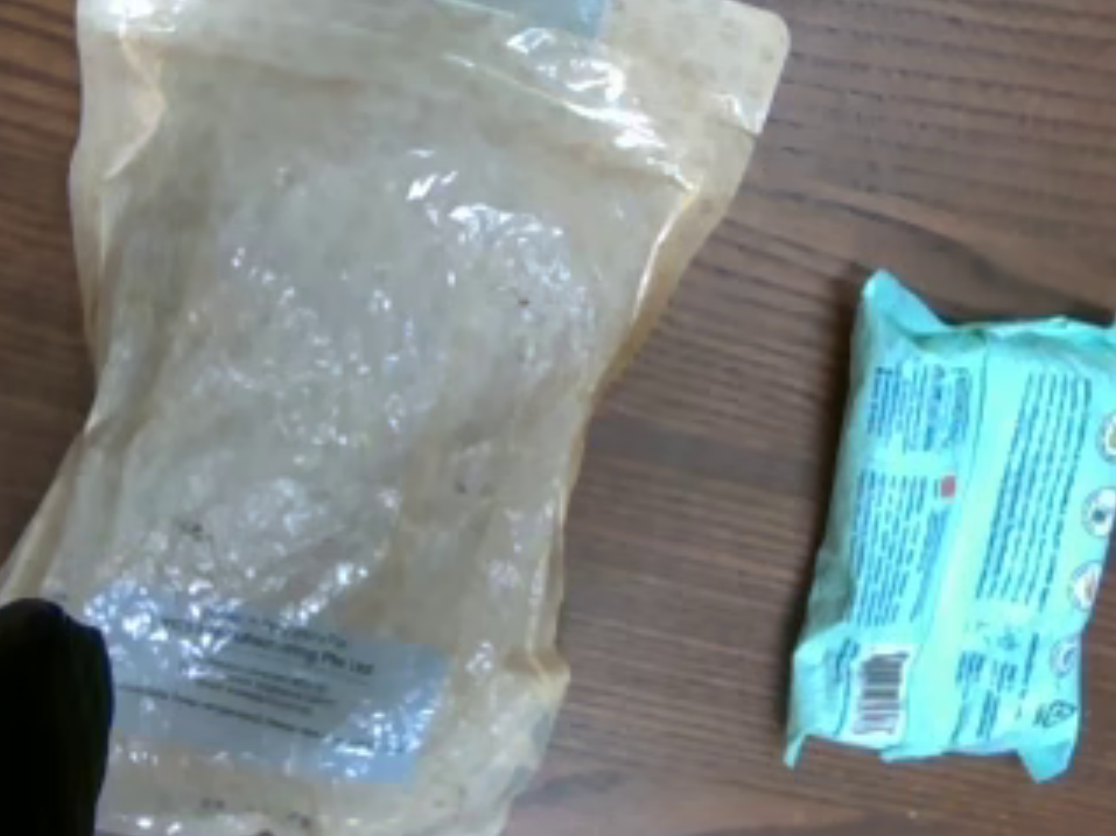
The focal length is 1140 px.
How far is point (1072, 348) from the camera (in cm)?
27.8
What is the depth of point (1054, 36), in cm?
29.9
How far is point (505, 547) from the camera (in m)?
0.255
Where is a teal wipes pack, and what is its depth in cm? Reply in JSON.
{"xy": [995, 404], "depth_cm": 27.5}
